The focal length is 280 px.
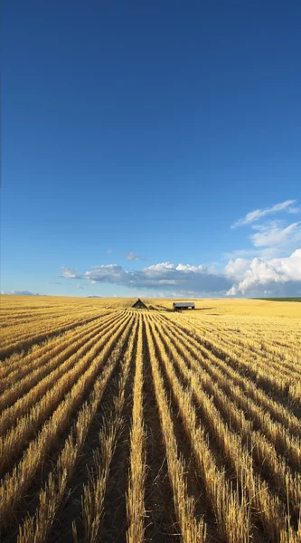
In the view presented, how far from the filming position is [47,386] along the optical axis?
8.14 metres

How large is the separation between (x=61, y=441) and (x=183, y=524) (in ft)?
10.1

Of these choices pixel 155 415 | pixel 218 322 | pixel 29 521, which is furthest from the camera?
pixel 218 322

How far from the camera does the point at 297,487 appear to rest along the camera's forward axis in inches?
154

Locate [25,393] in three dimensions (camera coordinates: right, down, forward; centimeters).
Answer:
(-349, 340, 777)

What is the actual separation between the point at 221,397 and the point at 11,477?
204 inches

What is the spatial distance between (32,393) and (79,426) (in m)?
2.38

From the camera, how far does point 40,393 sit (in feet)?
25.0

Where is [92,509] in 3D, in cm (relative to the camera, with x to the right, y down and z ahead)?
(-77, 315, 368)

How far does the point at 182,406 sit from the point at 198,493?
2.75 m

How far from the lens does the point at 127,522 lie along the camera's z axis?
11.5 feet

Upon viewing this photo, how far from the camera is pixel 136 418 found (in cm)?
615

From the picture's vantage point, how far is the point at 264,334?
70.3 ft

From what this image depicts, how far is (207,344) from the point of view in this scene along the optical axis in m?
17.1

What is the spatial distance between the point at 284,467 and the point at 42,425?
472 cm

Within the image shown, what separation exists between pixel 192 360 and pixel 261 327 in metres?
17.7

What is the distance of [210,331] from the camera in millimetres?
22906

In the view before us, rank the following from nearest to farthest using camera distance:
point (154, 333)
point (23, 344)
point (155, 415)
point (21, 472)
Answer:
point (21, 472), point (155, 415), point (23, 344), point (154, 333)

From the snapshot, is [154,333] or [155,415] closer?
[155,415]

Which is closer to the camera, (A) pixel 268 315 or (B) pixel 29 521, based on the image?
(B) pixel 29 521

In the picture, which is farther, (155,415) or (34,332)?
(34,332)

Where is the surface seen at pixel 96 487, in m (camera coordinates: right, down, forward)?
(-0.81, 3.20, 4.13)

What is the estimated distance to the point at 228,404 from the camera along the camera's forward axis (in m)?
7.01
